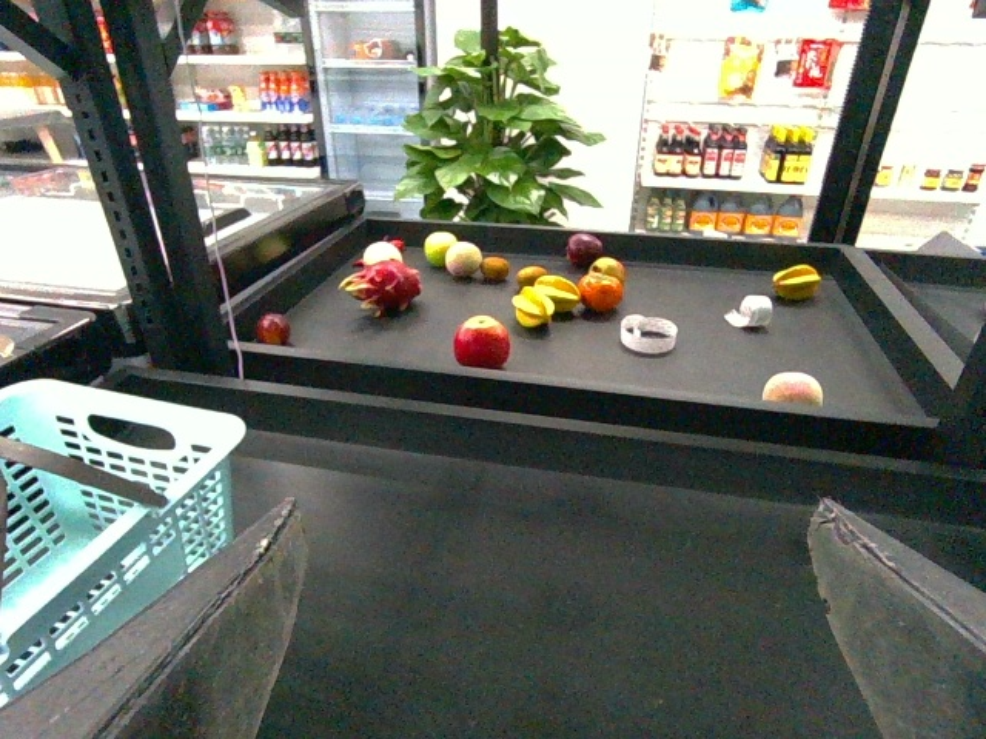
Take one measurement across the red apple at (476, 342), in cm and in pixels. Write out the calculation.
Real span ≈ 9.4 cm
Endpoints: (453, 342), (510, 342)
Span in pixels = 510 - 453 = 57 px
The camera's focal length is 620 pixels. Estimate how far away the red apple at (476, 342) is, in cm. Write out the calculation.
Depth = focal length × real span / span in pixels = 620 × 9.4 / 57 = 102.2 cm
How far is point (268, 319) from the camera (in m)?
1.071
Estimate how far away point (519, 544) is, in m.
0.691
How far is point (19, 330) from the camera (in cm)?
83.1
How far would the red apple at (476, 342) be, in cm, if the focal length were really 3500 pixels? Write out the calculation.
Depth = focal length × real span / span in pixels = 3500 × 9.4 / 57 = 577.2 cm
